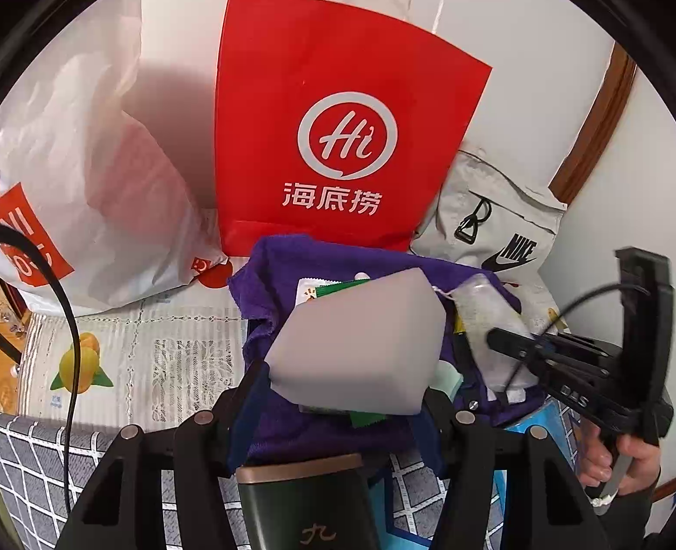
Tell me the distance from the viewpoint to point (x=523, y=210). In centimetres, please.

32.2cm.

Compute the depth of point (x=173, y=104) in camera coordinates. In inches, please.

9.1in.

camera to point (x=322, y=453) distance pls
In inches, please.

5.8in.

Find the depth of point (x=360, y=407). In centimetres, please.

8.4cm.

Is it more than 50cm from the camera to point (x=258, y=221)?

Nope.

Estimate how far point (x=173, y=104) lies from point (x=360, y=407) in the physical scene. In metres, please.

0.363m.

